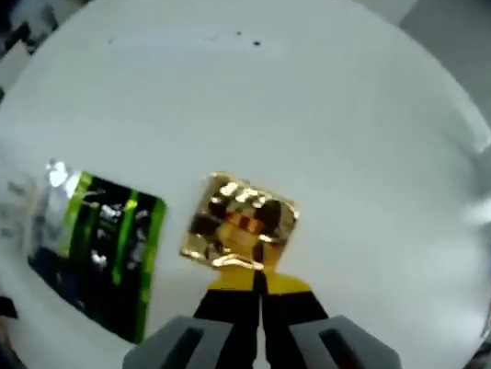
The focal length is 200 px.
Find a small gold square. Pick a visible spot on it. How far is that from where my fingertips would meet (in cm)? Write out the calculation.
Where the fingertips would meet: pixel (278, 265), depth ≈ 12.8 cm
Small gold square: pixel (241, 226), depth ≈ 13.3 cm
Ahead = object depth - fingertip depth = 13.3 - 12.8 = 0.5 cm
Right of the fingertips ≈ -2.6 cm
Down from the fingertips ≈ -2.7 cm
Straight-line distance = √(ahead² + right² + down²) = √(0.5² + (-2.6)² + (-2.7)²) = 3.8 cm
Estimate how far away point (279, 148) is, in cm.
15.7
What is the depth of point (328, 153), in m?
0.17
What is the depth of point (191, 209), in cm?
13.1
